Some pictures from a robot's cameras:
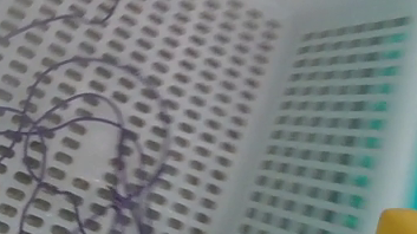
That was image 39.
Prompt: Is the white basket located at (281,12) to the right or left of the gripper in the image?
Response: right

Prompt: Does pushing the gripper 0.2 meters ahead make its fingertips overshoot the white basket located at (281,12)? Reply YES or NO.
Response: NO

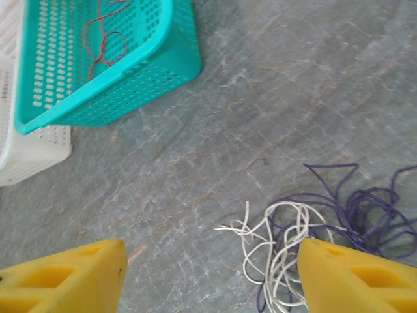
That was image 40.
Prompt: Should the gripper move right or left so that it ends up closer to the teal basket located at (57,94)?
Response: left

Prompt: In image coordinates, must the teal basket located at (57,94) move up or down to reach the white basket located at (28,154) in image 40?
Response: down

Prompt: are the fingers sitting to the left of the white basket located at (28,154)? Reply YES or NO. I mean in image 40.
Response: NO

